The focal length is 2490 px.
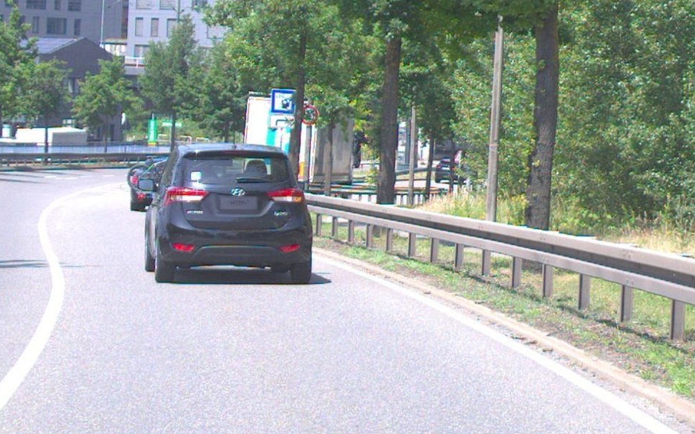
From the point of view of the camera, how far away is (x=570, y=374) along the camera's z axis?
661 inches

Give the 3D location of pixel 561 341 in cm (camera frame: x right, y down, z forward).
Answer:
(164, 95, 1909)

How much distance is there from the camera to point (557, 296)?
968 inches

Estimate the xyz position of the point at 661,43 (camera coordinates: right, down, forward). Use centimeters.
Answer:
(582, -319, 4589)

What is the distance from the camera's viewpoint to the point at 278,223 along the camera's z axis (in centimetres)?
2722

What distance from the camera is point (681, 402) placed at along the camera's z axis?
14.4 metres

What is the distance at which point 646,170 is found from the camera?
4741cm

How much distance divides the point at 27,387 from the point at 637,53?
3293 centimetres

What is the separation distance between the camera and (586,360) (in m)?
17.7

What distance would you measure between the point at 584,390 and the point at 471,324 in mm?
6146

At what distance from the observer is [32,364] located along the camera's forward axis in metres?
17.4

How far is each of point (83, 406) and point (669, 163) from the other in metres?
32.2

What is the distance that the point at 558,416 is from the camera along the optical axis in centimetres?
1410

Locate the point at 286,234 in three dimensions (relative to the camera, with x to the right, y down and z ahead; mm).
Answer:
(-668, 193, 27234)

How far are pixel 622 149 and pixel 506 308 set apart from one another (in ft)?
81.7

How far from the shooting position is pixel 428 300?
25063 mm
